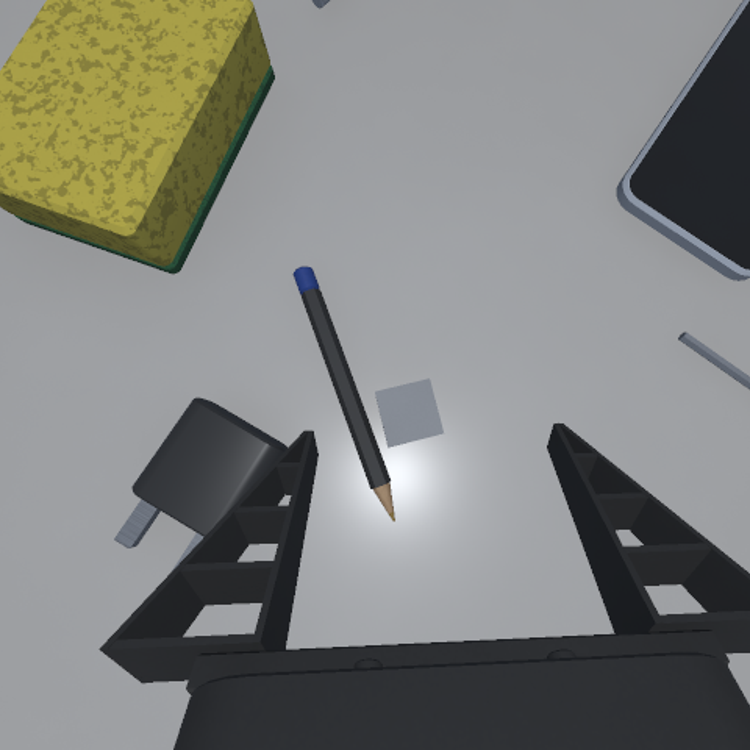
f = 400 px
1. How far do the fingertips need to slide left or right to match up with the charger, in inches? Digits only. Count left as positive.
3
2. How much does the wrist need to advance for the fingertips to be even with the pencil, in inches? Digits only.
1
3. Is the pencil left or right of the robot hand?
left
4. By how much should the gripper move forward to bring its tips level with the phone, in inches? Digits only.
5
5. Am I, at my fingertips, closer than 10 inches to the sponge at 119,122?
Yes
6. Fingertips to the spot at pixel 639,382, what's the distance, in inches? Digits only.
4
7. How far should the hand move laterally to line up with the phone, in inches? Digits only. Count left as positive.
-6
